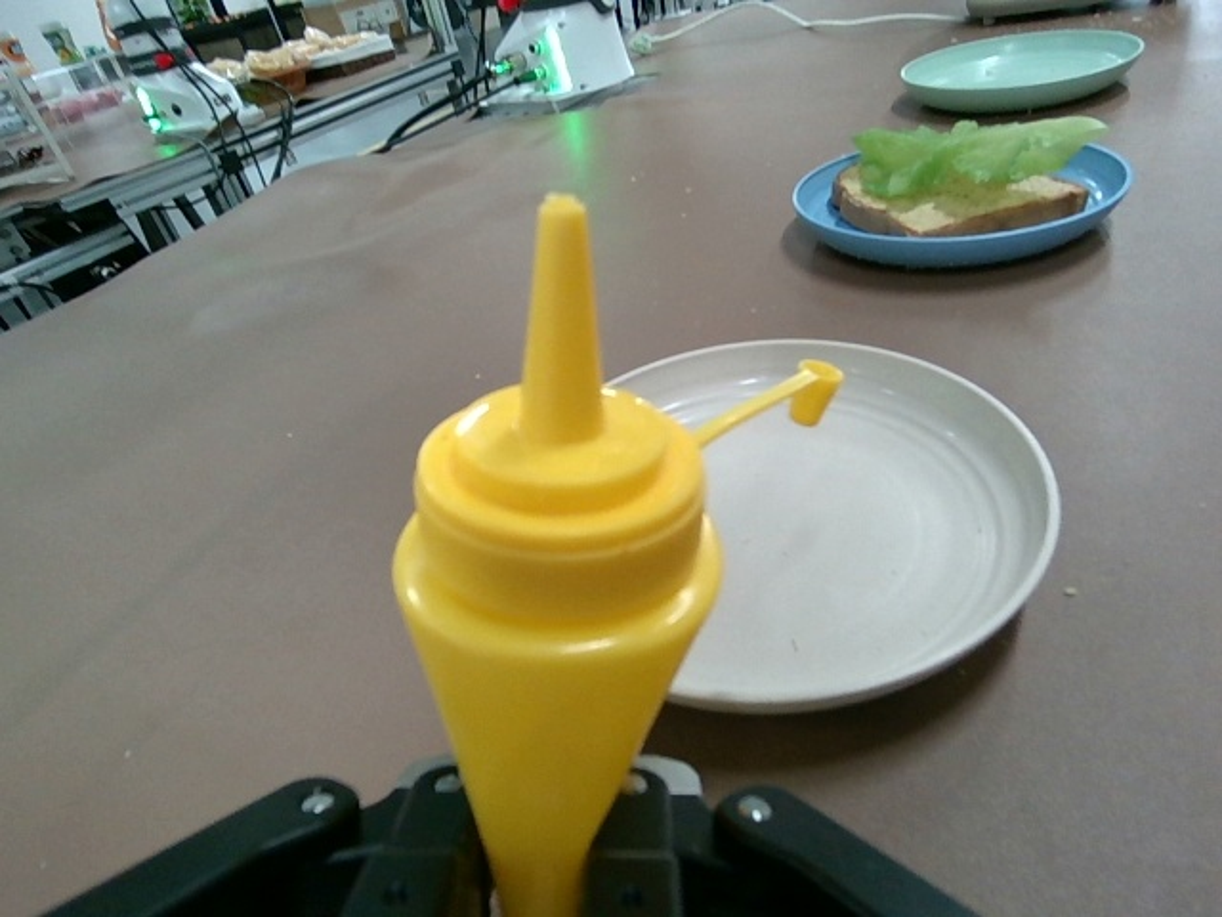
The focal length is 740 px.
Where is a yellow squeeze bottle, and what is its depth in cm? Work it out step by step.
Location: (558, 572)
Opposite edges: (414, 496), (697, 634)
Apparent size = sqrt((697 - 414)^2 + (634 - 496)^2) = 315 px
Actual size: about 4.1 cm
Distance = focal length * actual size / apparent size = 740 * 4.1 / 315 = 9.6 cm
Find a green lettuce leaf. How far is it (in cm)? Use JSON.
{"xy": [967, 155], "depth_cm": 43.8}
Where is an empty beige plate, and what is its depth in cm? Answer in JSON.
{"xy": [898, 556], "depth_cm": 25.9}
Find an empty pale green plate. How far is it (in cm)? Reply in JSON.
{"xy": [1022, 67], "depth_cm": 71.3}
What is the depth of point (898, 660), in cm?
21.9
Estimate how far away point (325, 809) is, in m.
0.108
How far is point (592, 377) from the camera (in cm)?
9.3
